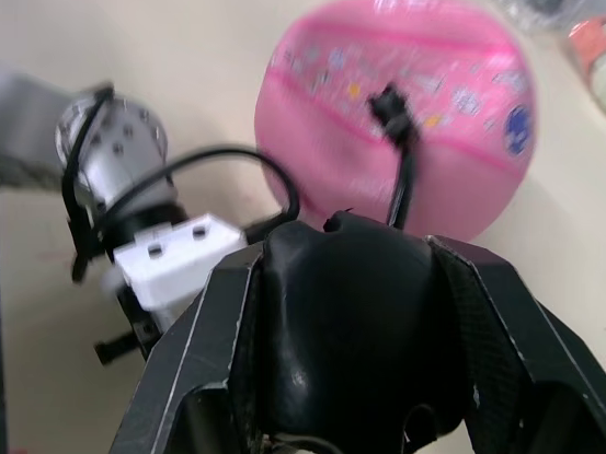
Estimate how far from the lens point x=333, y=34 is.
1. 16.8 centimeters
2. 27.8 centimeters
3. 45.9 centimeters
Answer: 2. 27.8 centimeters
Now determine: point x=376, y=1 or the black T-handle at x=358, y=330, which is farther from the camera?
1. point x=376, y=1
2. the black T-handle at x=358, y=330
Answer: 1. point x=376, y=1
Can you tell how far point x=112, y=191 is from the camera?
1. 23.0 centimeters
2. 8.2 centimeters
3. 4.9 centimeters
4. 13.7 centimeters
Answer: 1. 23.0 centimeters
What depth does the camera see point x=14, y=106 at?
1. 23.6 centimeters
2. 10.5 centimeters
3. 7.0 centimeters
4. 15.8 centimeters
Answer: 1. 23.6 centimeters
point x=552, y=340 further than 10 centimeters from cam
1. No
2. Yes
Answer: 1. No
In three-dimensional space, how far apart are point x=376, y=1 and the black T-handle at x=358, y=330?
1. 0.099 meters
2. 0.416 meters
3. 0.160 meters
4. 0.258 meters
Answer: 4. 0.258 meters
